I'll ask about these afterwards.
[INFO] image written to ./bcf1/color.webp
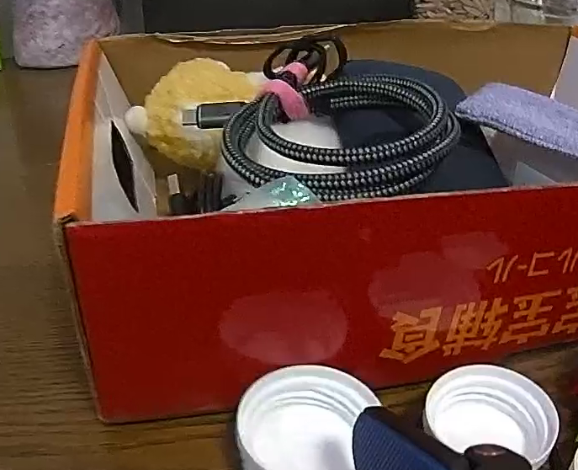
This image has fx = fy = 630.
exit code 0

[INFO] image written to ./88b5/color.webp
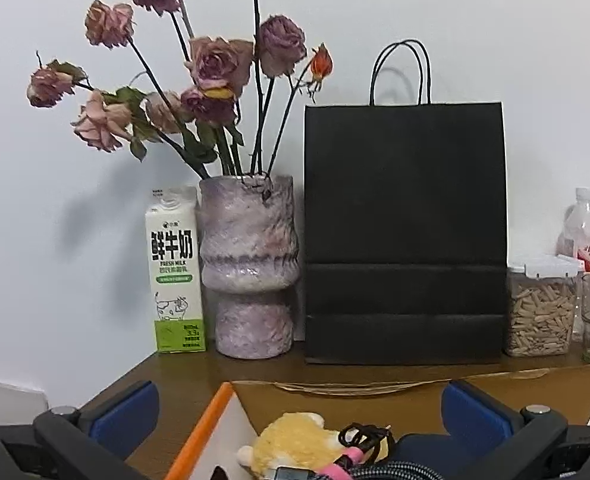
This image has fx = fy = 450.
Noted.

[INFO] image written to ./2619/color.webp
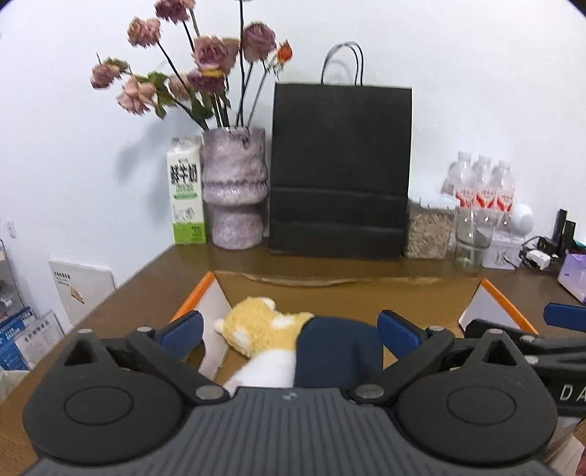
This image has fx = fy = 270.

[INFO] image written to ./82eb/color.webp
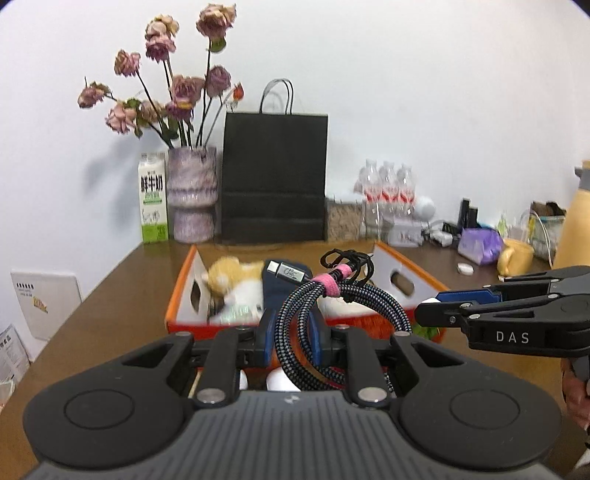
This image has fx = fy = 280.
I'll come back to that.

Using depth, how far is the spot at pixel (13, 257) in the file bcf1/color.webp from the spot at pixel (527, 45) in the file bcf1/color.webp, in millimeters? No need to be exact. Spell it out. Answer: three hundred fifty-four millimetres
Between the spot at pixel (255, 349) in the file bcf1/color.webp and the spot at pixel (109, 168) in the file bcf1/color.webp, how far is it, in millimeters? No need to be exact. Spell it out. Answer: eighty-nine millimetres
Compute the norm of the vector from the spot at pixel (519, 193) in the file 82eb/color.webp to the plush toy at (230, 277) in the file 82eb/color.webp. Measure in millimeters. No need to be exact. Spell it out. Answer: one thousand two hundred thirty millimetres
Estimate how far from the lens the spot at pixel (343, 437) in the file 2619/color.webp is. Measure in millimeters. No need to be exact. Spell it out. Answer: forty-four millimetres
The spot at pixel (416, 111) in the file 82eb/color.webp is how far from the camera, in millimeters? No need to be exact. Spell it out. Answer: seven hundred forty-three millimetres
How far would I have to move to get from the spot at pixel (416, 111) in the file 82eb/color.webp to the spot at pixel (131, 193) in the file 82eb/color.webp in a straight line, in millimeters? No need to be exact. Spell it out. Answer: nine hundred twenty-one millimetres
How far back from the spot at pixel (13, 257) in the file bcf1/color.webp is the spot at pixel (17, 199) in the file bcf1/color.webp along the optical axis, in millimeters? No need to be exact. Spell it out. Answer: fifty-two millimetres
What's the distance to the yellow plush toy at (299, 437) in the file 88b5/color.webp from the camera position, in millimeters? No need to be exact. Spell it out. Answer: two hundred sixty-nine millimetres
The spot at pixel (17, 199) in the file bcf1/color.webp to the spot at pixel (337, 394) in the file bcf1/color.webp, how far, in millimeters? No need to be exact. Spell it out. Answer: two hundred twenty-seven millimetres
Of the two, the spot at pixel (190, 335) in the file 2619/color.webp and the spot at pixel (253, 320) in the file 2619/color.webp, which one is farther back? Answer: the spot at pixel (253, 320) in the file 2619/color.webp
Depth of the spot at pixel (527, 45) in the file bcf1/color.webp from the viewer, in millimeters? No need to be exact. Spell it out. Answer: four hundred three millimetres
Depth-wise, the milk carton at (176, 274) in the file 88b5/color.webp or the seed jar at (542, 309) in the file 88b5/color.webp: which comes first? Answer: the seed jar
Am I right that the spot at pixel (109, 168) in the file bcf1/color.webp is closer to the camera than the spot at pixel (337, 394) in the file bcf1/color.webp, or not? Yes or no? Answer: no
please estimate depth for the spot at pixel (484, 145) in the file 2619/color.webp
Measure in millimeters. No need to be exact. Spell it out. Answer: four hundred ninety-seven millimetres
